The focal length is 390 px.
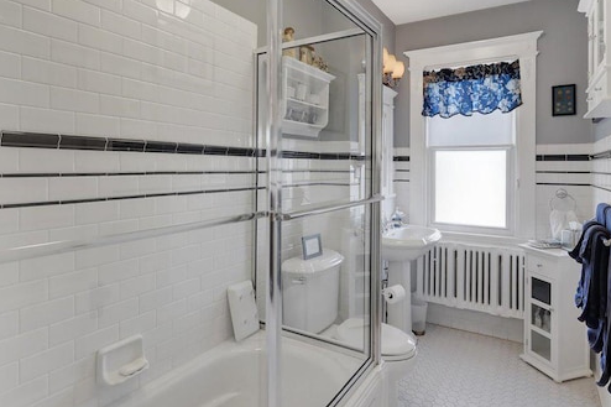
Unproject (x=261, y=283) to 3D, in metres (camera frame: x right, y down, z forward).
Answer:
(-0.22, 0.40, 2.02)

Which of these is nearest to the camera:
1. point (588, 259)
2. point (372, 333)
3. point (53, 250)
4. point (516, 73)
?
point (53, 250)

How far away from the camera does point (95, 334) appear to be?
1502mm

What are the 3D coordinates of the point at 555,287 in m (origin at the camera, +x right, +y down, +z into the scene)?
(1.65, 0.55, 2.50)

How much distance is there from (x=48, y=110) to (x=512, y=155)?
10.3 ft

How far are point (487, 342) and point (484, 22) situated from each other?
8.59 feet

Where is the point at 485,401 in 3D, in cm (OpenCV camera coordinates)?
(108, 118, 233)

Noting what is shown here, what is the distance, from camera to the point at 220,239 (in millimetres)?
2004

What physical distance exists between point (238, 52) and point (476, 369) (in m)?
2.55

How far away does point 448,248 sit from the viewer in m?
3.30

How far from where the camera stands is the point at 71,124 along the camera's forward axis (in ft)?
4.41

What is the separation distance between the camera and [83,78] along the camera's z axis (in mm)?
1381

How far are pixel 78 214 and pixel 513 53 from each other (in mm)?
3183

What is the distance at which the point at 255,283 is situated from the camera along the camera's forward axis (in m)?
2.10

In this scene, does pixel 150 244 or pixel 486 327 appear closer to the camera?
pixel 150 244

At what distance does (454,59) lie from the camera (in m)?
3.24

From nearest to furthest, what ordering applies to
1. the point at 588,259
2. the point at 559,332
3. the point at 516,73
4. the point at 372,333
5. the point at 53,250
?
the point at 53,250, the point at 588,259, the point at 372,333, the point at 559,332, the point at 516,73

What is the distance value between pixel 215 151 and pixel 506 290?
251 cm

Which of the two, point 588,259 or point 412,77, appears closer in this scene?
point 588,259

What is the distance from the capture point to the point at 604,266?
4.94 feet

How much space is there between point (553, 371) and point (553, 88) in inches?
80.5

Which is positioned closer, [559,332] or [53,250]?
[53,250]

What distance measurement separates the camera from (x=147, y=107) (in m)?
1.61
